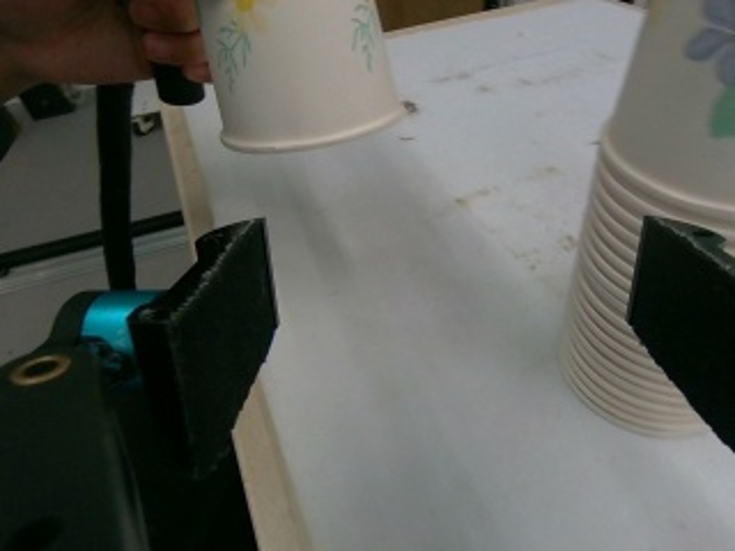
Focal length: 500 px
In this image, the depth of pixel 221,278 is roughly 87 millimetres.
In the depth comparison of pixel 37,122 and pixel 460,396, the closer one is pixel 460,396.
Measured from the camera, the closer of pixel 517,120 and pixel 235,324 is pixel 235,324.
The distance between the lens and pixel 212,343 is 82 millimetres.
